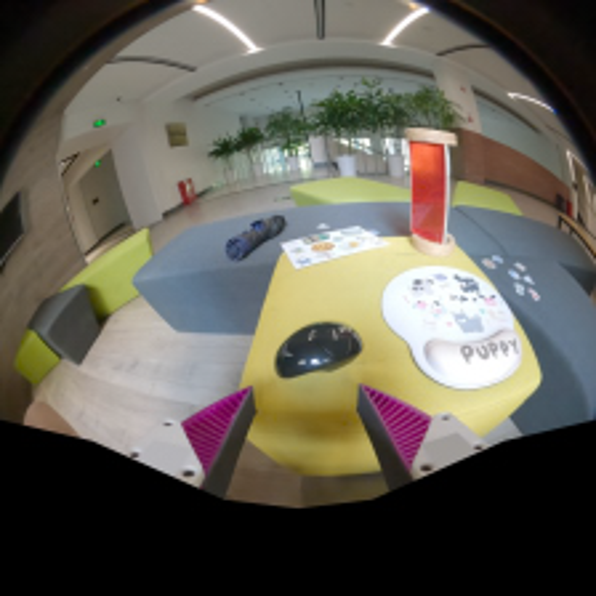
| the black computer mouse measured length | 9.9 cm. |
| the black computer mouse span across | 4.9 cm. |
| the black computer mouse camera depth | 25.2 cm. |
